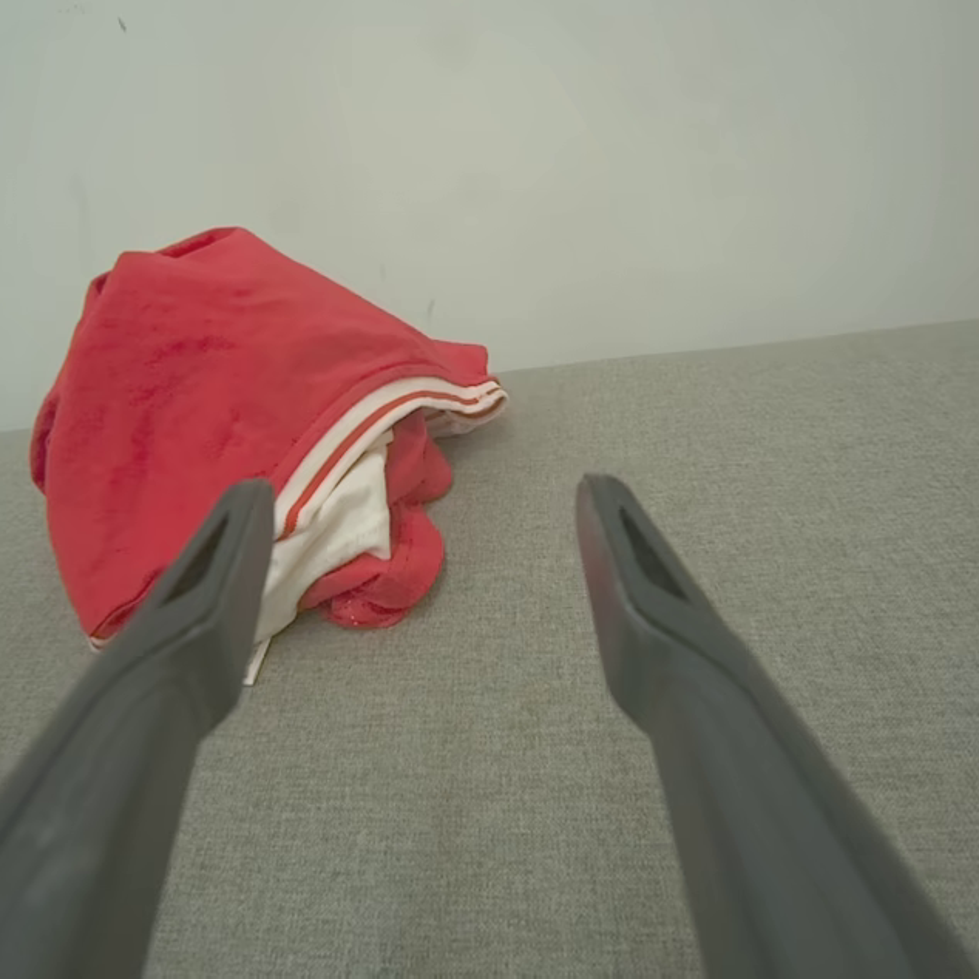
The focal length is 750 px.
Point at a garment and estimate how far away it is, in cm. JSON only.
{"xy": [241, 374], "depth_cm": 26.2}
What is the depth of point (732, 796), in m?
0.07
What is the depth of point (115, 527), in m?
0.24
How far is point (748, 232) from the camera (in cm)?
56.6
